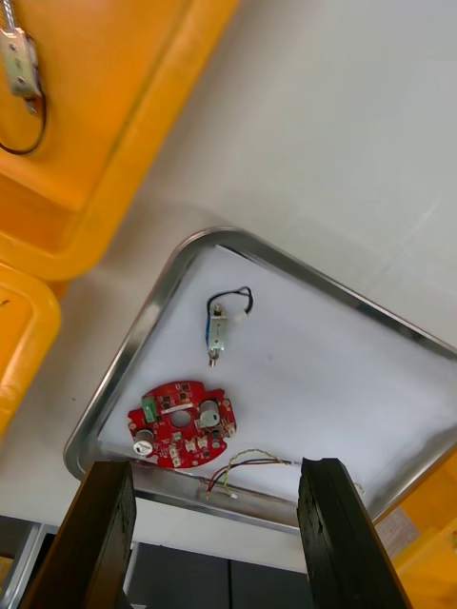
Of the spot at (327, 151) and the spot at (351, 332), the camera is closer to the spot at (327, 151).
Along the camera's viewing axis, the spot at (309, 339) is 320 millimetres out.
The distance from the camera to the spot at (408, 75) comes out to 242 millimetres.
